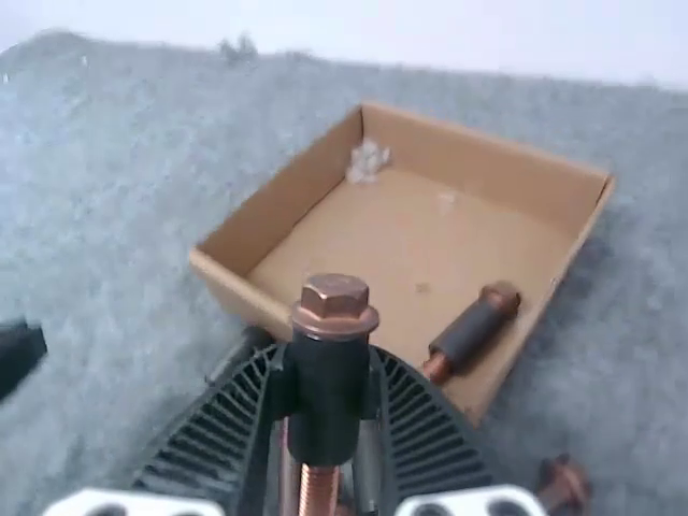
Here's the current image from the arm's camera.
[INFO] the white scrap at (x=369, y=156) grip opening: 2 cm.
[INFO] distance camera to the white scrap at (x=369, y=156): 32 cm.
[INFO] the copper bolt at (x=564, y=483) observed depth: 18 cm.
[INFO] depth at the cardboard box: 29 cm.
